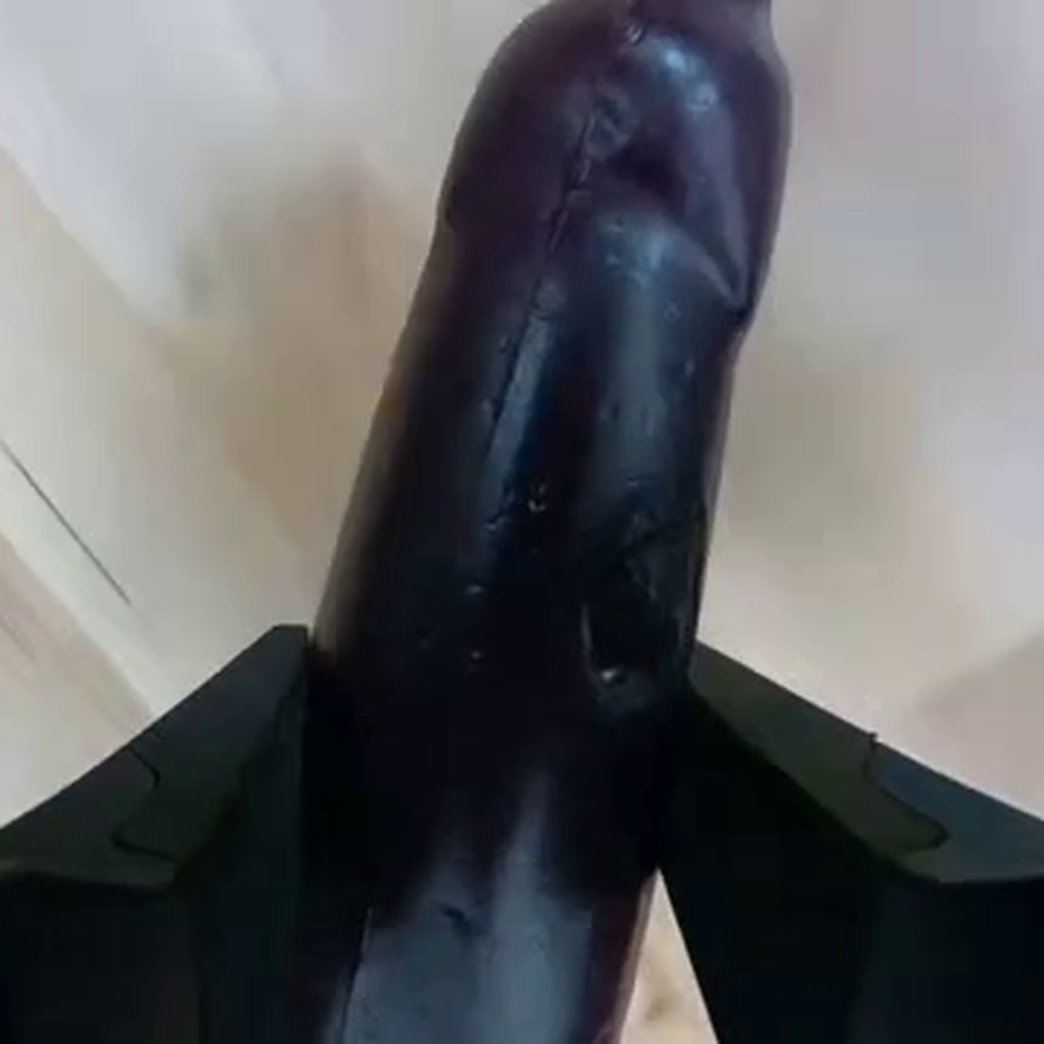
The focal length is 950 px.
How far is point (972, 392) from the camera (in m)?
0.136
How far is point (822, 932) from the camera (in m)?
0.066
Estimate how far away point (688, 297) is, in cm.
8.1
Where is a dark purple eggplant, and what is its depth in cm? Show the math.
Location: (506, 624)
Edges: (357, 486), (702, 550)
Size in pixels = √((702 - 357)² + (550 - 486)²) = 351 px
True size ≈ 3.2 cm
Distance from the camera = focal length × true size / size in pixels = 950 × 3.2 / 351 = 8.7 cm
